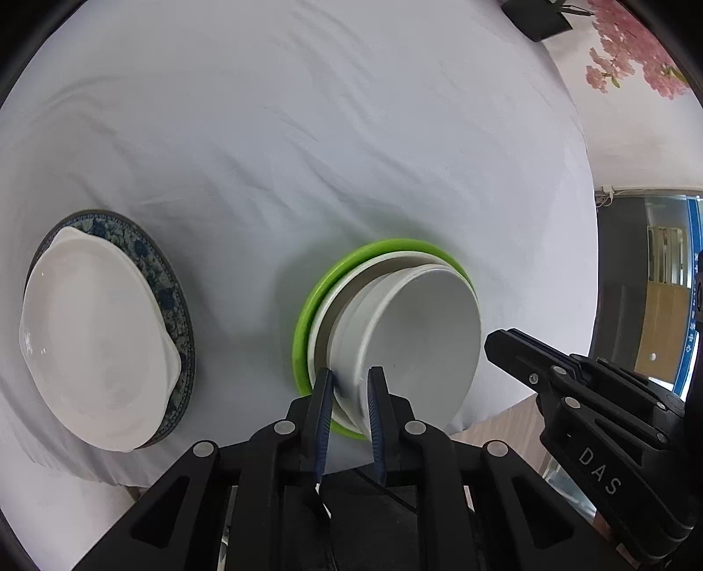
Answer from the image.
depth of the spot at pixel 268,369
I need it in mm. Digits only.
Answer: 149
What depth does the camera see the spot at pixel 377,355 at in mm? Digits only.
Answer: 163
Which is nearer to us in this shot, the spot at pixel 469,276 or the spot at pixel 412,121?
Answer: spot at pixel 412,121
